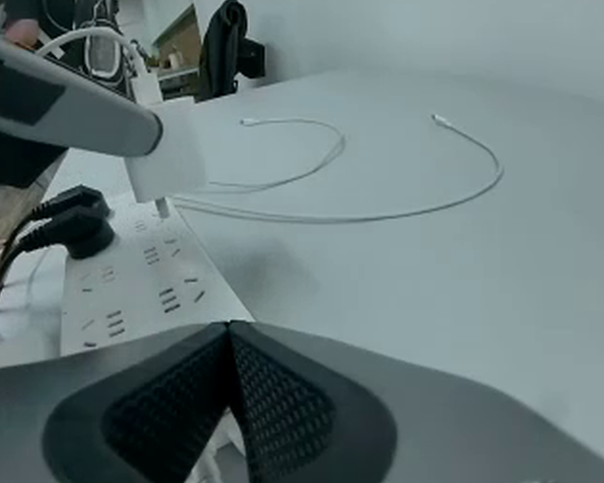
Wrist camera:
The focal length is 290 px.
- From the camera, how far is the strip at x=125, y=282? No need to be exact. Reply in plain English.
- The strip at x=125, y=282 appears at a camera distance of 15 centimeters.
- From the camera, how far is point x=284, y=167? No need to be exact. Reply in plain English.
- From the viewpoint of this photo, point x=284, y=167 is 32 centimeters away.
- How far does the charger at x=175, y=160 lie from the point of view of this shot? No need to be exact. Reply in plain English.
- The distance between the camera and the charger at x=175, y=160 comes out to 14 centimeters.
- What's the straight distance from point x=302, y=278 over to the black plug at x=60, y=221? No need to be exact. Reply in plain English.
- Measured point to point, point x=302, y=278 and the black plug at x=60, y=221 are 17 centimeters apart.
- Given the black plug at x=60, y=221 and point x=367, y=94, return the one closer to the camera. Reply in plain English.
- For the black plug at x=60, y=221 versus point x=367, y=94, closer to the camera is the black plug at x=60, y=221.
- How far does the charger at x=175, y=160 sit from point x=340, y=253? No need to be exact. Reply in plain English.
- A string stretched from point x=340, y=253 to the charger at x=175, y=160 would measure 12 centimeters.
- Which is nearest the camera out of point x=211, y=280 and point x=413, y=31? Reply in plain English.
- Looking at point x=211, y=280 and point x=413, y=31, what sits nearer the lens is point x=211, y=280.
